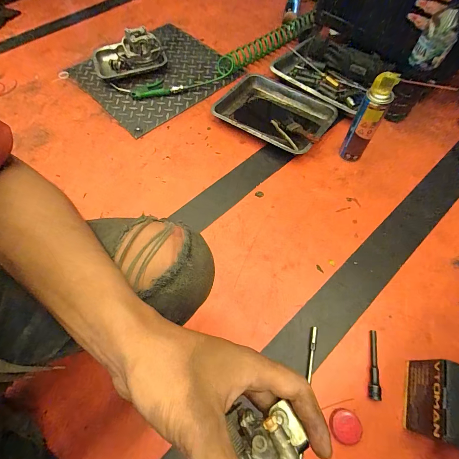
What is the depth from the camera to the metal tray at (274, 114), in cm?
87.6
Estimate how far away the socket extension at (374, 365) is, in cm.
53.1
